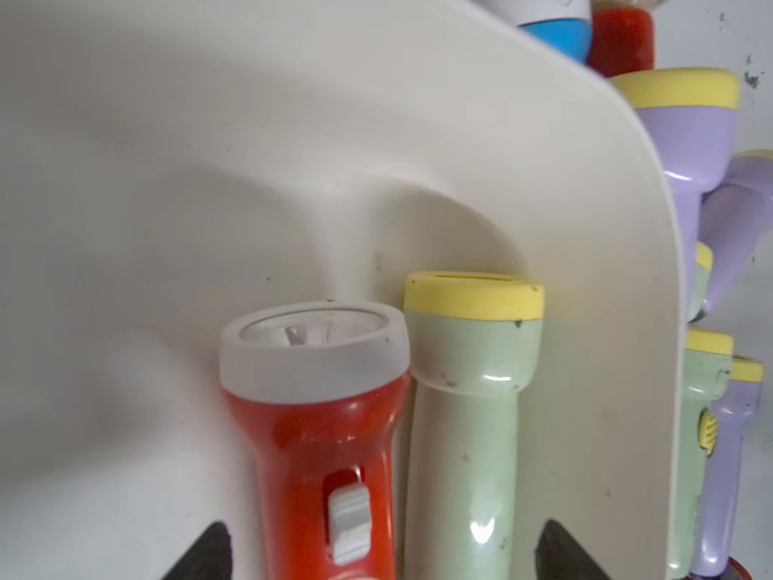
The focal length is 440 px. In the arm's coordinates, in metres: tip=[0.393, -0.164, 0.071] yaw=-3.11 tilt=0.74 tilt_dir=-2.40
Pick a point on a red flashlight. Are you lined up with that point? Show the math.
Red flashlight: pixel (321, 451)
Spot straight below the gripper: (355, 516)
Offset right in the image ~ -0.008 m
Offset up in the image ~ 0.016 m
Image right, in the arm's axes = (cos(yaw), sin(yaw)) = (cos(-3.11), sin(-3.11)) = (-1.000, -0.032)
Image up, in the arm's axes = (-sin(yaw), cos(yaw)) = (0.032, -1.000)
Move = offset right * image right + offset up * image up = -0.008 * (-1.000, -0.032) + 0.016 * (0.032, -1.000) = (0.009, -0.016) m
New position = tip + move = (0.393, -0.164) + (0.009, -0.016) = (0.402, -0.180) m
Distance to move = sqrt(0.009**2 + (-0.016)**2) = 0.018 m
Lined up (within 0.02 m)? 0.018 < 0.02, so yes
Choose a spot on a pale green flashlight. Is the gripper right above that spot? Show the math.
Pale green flashlight: pixel (469, 451)
Spot straight below the gripper: (355, 516)
Offset right in the image ~ 0.047 m
Offset up in the image ~ 0.003 m
Image right, in the arm's axes = (cos(yaw), sin(yaw)) = (cos(-3.11), sin(-3.11)) = (-1.000, -0.032)
Image up, in the arm's axes = (-sin(yaw), cos(yaw)) = (0.032, -1.000)
Move = offset right * image right + offset up * image up = 0.047 * (-1.000, -0.032) + 0.003 * (0.032, -1.000) = (-0.047, -0.005) m
New position = tip + move = (0.393, -0.164) + (-0.047, -0.005) = (0.346, -0.169) m
Distance to move = sqrt((-0.047)**2 + (-0.005)**2) = 0.047 m
Lined up (within 0.02 m)? 0.047 >= 0.02, so no
